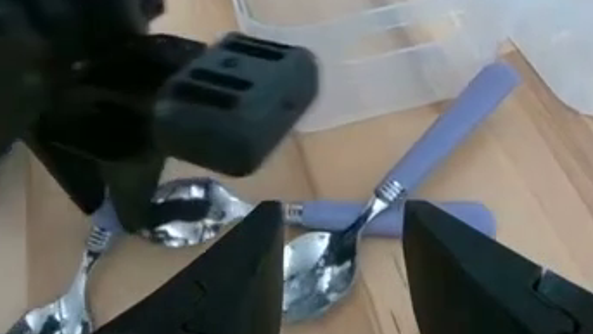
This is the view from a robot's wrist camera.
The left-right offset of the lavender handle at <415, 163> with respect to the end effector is 46 millimetres to the right.
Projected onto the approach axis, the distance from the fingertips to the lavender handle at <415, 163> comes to 149 millimetres.
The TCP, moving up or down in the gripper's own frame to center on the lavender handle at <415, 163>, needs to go 56 millimetres down.
